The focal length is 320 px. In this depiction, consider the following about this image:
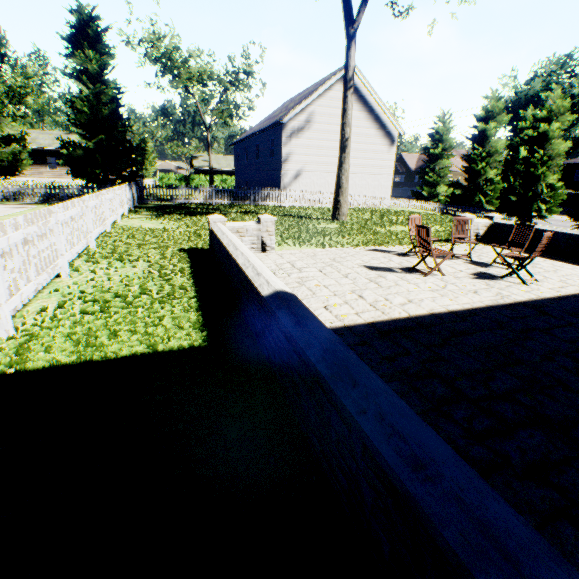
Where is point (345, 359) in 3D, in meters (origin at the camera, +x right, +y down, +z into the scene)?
(0.39, 0.48, 2.24)

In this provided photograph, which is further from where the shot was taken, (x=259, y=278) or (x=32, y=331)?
(x=32, y=331)

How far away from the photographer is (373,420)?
174 centimetres

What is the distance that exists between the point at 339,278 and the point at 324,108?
21609mm

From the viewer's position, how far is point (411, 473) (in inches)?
57.1

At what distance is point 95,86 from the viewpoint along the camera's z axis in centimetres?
2169

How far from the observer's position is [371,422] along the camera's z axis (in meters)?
1.74

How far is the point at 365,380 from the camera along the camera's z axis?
201 centimetres

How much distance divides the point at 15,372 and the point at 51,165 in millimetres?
54088

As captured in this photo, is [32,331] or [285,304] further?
[32,331]

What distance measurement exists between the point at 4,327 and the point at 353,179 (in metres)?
25.8

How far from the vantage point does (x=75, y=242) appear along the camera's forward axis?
7454 mm

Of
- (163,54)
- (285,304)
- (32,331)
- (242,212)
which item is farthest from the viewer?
(163,54)

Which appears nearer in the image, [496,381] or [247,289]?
[496,381]

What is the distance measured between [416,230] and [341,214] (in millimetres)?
9159

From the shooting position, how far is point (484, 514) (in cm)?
123

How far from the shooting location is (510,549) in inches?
44.1

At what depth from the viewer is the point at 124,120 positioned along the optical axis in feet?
76.4

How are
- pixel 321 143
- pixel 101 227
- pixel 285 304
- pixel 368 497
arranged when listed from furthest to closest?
pixel 321 143 > pixel 101 227 > pixel 285 304 > pixel 368 497

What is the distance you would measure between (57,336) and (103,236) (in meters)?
7.34

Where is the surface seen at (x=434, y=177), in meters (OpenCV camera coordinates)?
(16.00, -12.33, 34.41)

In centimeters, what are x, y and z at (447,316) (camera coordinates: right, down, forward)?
(255, 43, 510)

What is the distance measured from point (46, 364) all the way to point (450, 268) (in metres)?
8.12
